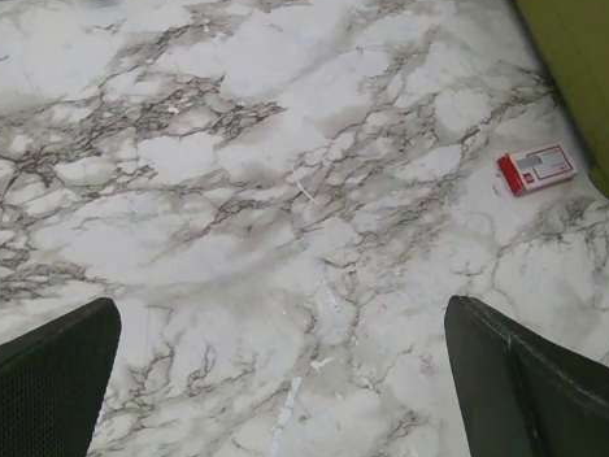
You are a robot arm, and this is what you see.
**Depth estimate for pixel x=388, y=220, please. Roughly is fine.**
46 cm

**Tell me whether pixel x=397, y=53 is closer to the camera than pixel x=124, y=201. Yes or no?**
no

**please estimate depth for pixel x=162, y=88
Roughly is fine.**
44 cm

